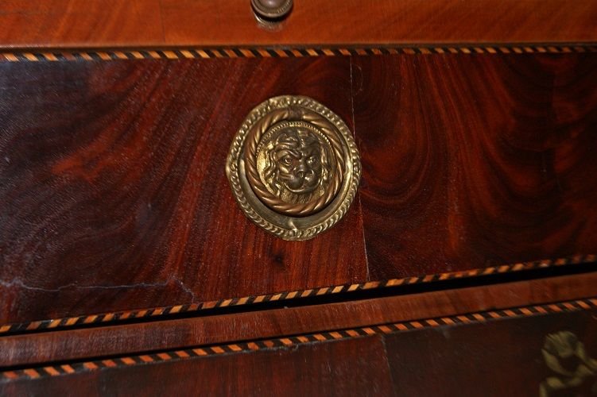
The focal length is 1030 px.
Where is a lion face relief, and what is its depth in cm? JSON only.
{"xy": [296, 166], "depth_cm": 39.2}
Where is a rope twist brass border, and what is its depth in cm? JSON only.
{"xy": [238, 151], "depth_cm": 38.8}
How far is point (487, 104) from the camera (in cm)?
41.9
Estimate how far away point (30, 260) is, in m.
0.364
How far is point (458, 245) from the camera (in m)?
0.410
